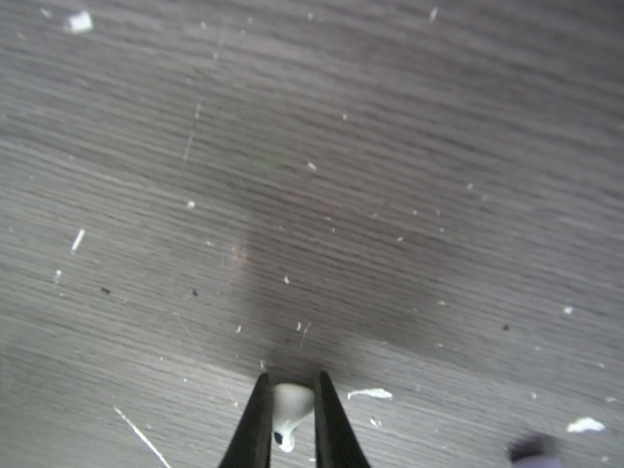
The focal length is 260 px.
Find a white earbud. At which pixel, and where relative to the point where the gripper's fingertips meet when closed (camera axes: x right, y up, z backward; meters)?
(290, 405), offset (0.000, -0.006, 0.000)

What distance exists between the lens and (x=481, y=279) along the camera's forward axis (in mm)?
80

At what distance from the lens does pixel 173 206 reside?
7.5 cm

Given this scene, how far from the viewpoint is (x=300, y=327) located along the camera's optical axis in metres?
0.089

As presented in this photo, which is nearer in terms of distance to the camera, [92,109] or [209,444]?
[92,109]

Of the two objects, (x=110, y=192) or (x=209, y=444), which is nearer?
(x=110, y=192)

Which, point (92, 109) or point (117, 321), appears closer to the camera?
point (92, 109)

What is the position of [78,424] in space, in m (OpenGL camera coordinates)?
(-0.109, -0.083, -0.113)

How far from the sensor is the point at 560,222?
74 millimetres

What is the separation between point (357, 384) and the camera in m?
0.096

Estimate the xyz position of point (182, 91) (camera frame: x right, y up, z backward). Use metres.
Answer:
(-0.033, 0.034, -0.065)

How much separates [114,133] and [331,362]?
0.313 ft

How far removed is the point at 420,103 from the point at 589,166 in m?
0.044

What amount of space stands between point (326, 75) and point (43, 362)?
148mm

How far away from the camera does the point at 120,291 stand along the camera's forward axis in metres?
0.086

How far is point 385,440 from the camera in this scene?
0.347ft

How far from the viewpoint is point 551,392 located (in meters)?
0.094

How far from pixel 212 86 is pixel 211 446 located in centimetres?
13.4
